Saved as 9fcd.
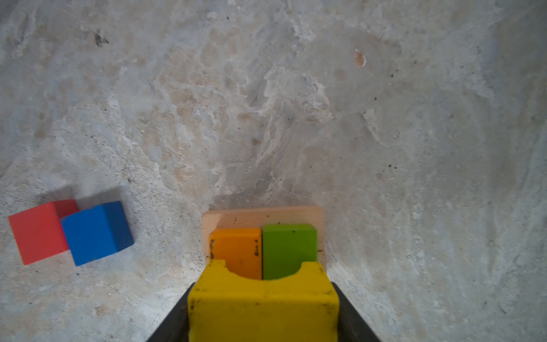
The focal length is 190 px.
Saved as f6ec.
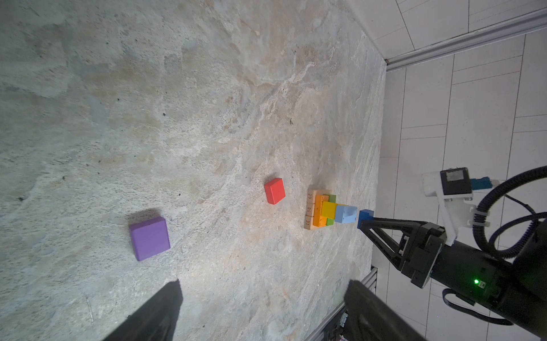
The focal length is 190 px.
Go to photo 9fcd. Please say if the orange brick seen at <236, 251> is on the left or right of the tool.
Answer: Left.
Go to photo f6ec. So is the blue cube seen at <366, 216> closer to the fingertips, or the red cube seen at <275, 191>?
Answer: The red cube.
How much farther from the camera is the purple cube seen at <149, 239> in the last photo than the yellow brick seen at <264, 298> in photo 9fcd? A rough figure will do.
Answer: 11 centimeters.
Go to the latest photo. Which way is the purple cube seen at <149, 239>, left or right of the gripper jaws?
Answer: Left.
